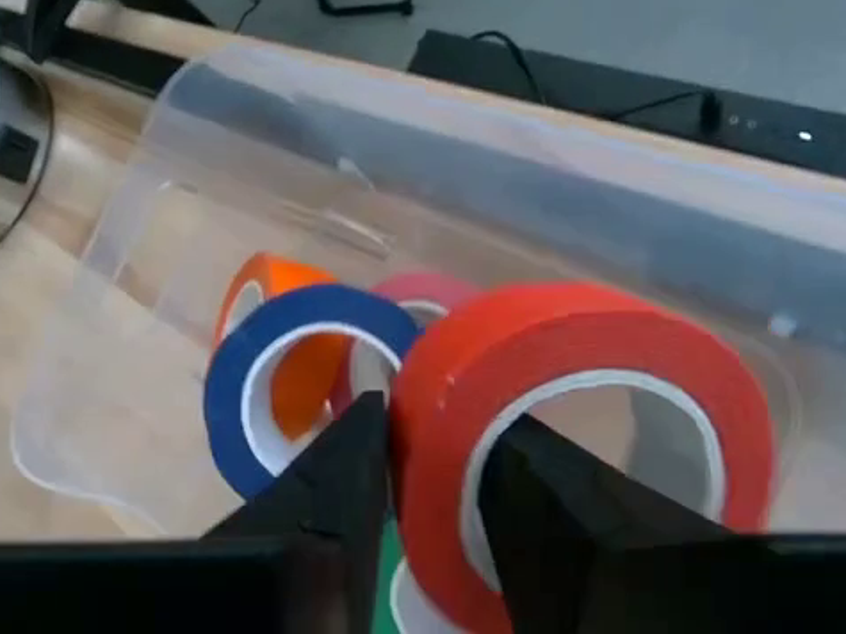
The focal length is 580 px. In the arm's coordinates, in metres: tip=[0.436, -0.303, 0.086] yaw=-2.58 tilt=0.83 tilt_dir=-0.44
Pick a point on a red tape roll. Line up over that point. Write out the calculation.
Red tape roll: at (540, 341)
Where the gripper would land: (435, 412)
Offset right in the image: about 0.025 m
Offset up in the image: about 0.006 m
Image right, in the arm's axes = (cos(yaw), sin(yaw)) = (cos(-2.58), sin(-2.58)) = (-0.846, -0.533)
Image up, in the arm's axes = (-sin(yaw), cos(yaw)) = (0.533, -0.846)
Move = offset right * image right + offset up * image up = 0.025 * (-0.846, -0.533) + 0.006 * (0.533, -0.846) = (-0.018, -0.018) m
Goal = tip + move = (0.436, -0.303) + (-0.018, -0.018) = (0.418, -0.321) m
Length of the move = sqrt((-0.018)^2 + (-0.018)^2) = 0.025 m
Already lined up (within 0.02 m)? 0.025 >= 0.02, so no
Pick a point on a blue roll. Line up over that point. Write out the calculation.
Blue roll: at (323, 307)
Where the gripper would land: (435, 412)
Offset right in the image: about -0.034 m
Offset up in the image: about 0.030 m
Image right, in the arm's axes = (cos(yaw), sin(yaw)) = (cos(-2.58), sin(-2.58)) = (-0.846, -0.533)
Image up, in the arm's axes = (-sin(yaw), cos(yaw)) = (0.533, -0.846)
Move = offset right * image right + offset up * image up = -0.034 * (-0.846, -0.533) + 0.030 * (0.533, -0.846) = (0.045, -0.007) m
Goal = tip + move = (0.436, -0.303) + (0.045, -0.007) = (0.481, -0.310) m
Length of the move = sqrt(0.045^2 + (-0.007)^2) = 0.046 m
Already lined up (within 0.02 m)? 0.046 >= 0.02, so no
